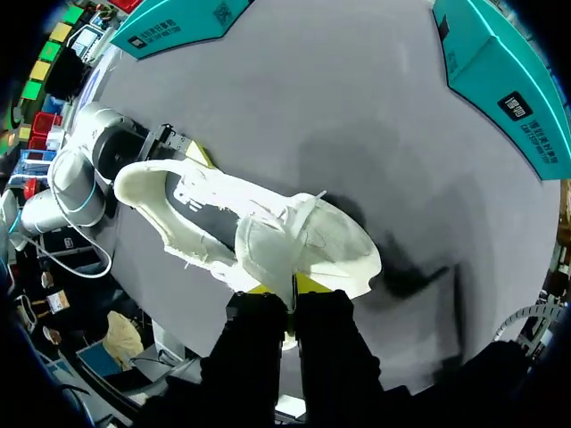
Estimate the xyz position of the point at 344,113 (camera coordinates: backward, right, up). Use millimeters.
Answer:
(-204, 67, 111)

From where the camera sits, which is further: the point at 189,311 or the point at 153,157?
the point at 189,311

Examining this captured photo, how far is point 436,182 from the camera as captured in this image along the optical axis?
182 mm

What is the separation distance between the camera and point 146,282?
0.28 m

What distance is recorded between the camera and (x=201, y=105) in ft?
0.80

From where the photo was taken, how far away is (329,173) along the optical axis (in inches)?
8.30

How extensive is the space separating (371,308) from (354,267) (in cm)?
10.9

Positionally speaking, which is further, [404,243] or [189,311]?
[189,311]

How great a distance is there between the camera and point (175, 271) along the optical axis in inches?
10.37

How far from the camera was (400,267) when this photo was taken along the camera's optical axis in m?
0.20

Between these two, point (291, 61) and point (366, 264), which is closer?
point (366, 264)

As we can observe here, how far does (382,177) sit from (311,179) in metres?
0.08

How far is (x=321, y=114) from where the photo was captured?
0.21m

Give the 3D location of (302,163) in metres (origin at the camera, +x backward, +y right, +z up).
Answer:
(-0.217, 0.014, 0.048)

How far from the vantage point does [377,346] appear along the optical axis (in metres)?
0.20

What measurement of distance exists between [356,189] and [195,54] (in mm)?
384

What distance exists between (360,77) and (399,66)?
0.07 metres
